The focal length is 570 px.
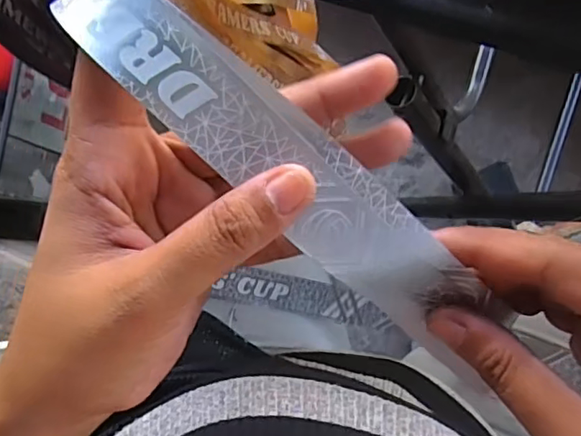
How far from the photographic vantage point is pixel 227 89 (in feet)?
0.54

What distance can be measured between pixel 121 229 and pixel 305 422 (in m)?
0.15

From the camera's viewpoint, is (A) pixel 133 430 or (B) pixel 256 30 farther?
(B) pixel 256 30

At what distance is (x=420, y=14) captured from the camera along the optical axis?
0.822 ft

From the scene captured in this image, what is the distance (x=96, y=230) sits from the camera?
0.17m

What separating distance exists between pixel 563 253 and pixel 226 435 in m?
0.18

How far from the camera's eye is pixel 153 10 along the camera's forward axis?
0.16m

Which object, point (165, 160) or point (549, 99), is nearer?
point (165, 160)

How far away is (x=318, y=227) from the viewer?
0.574ft

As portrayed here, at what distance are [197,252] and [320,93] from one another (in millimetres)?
63

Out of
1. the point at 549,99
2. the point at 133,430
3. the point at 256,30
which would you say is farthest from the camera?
the point at 549,99

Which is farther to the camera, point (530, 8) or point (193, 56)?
point (530, 8)

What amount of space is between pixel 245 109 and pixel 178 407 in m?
0.20

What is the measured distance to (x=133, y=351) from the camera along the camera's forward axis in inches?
6.33

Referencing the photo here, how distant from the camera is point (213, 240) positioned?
156 millimetres

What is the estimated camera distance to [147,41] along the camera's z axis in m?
0.16

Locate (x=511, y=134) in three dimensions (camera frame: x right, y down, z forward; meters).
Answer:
(0.375, -0.142, 0.974)

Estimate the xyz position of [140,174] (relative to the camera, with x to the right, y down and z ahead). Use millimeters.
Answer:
(-48, -14, 181)

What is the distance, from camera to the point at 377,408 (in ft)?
0.96

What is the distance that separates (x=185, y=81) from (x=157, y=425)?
0.20 metres

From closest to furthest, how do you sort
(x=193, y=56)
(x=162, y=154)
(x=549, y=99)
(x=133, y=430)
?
(x=193, y=56), (x=162, y=154), (x=133, y=430), (x=549, y=99)

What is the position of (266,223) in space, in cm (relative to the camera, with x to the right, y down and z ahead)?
(-0.7, 0.2, 15.9)

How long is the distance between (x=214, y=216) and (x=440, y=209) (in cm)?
45.4
